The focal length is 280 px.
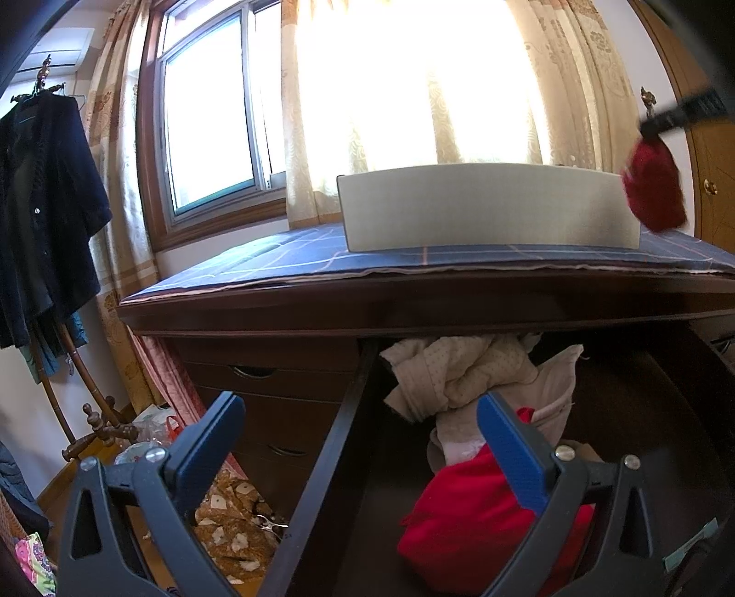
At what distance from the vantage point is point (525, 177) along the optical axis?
0.720 feet

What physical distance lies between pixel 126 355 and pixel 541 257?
1507 mm

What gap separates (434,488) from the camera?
119 millimetres

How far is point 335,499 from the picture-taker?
0.131 metres

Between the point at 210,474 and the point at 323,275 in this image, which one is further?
the point at 323,275

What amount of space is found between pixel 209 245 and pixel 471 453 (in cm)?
109.2

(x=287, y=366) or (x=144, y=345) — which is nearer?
(x=287, y=366)

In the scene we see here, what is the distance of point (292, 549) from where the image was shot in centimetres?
9.1

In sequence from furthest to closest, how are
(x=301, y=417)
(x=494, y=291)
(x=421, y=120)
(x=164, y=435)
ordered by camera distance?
1. (x=164, y=435)
2. (x=421, y=120)
3. (x=301, y=417)
4. (x=494, y=291)

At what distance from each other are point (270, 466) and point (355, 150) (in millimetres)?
768

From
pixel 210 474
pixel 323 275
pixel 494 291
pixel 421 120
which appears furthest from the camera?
pixel 421 120

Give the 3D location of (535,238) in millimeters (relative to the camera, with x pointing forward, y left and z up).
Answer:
(247, -184, 80)

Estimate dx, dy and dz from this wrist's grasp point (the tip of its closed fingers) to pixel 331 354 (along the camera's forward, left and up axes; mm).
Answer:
(155, 29, -6)

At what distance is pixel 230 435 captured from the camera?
8.6 cm

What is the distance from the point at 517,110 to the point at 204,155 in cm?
114.1

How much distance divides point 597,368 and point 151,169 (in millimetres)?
1602

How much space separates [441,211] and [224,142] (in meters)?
1.038

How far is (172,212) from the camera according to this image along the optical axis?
101.6cm

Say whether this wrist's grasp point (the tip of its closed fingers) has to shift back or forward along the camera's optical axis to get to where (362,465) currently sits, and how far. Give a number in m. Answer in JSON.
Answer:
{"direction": "forward", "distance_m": 0.048}

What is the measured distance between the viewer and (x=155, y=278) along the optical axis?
1.032 m

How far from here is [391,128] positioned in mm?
620

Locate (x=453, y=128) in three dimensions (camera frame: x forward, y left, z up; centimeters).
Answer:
(58.2, -24.0, 47.9)

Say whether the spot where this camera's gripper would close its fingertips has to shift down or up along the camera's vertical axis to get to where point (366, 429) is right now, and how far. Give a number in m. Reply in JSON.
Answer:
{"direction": "down", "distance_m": 0.049}

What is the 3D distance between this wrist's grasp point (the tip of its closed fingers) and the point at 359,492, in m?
0.099

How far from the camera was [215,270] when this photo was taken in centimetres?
35.3

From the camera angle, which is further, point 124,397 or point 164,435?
point 124,397

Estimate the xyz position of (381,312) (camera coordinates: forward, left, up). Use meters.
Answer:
(0.219, -0.017, 0.002)
